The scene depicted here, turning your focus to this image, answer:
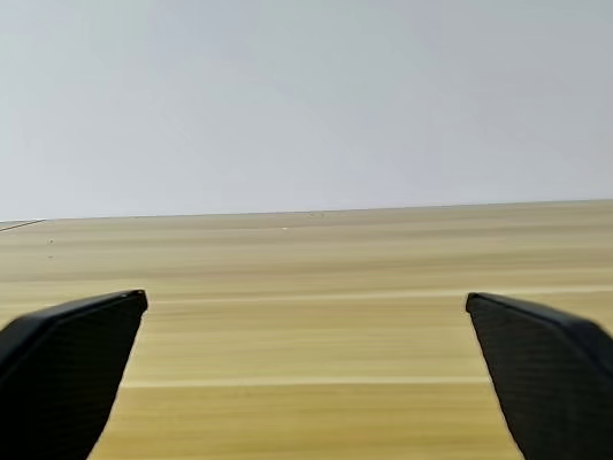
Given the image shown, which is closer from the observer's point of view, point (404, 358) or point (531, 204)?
point (404, 358)

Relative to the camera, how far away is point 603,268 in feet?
1.118

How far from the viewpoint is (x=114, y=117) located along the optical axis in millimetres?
550

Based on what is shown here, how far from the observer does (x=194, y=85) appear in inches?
21.39

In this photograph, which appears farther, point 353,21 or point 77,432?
point 353,21

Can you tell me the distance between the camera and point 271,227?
522mm

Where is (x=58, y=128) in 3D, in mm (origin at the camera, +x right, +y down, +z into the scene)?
(-386, -157, 551)

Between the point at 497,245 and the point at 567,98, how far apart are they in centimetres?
31.6

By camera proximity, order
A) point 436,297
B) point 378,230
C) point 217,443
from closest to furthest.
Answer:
1. point 217,443
2. point 436,297
3. point 378,230

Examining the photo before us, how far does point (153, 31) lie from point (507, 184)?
0.598 meters

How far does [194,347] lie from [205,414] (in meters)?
0.067

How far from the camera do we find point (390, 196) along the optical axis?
593mm

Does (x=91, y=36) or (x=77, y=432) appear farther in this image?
(x=91, y=36)

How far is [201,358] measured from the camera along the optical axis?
0.223m

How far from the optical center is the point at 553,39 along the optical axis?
21.39 inches

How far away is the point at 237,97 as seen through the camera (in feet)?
1.798

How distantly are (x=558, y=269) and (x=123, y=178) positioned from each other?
0.603 meters

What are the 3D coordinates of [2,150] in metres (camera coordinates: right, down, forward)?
(-0.480, -0.126, 0.553)

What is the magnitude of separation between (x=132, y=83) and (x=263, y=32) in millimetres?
209

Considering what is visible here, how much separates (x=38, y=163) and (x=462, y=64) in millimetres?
677

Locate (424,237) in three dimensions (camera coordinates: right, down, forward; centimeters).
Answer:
(15.5, 1.1, 45.9)

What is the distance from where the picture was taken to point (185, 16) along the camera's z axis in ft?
1.716

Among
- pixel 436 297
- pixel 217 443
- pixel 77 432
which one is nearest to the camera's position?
pixel 77 432
